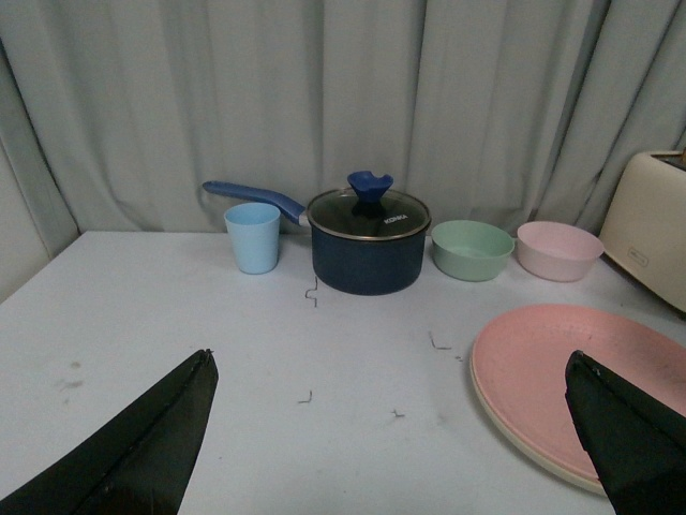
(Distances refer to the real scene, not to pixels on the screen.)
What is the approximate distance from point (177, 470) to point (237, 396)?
0.36m

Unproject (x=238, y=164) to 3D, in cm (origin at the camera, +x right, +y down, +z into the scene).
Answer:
(-15.1, -14.4, 62.0)

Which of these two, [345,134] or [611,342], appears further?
[345,134]

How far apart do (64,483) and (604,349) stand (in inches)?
20.69

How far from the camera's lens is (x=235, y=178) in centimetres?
63.5

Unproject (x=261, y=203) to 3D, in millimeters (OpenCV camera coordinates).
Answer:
(-118, -87, 617)

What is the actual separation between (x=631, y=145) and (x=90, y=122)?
770mm

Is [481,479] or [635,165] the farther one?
[635,165]

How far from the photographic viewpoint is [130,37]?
52.1 centimetres

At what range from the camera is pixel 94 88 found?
1.876 feet

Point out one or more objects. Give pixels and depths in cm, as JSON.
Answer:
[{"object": "pink plate", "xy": [536, 376], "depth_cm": 43.5}]

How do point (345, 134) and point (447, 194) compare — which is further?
point (447, 194)

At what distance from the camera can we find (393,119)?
58.8 centimetres

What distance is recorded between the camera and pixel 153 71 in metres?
0.54

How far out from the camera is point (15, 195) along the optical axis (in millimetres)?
581

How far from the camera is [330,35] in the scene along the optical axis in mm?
524

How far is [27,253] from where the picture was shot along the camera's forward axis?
0.61 m

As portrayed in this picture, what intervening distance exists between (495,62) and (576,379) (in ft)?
1.78
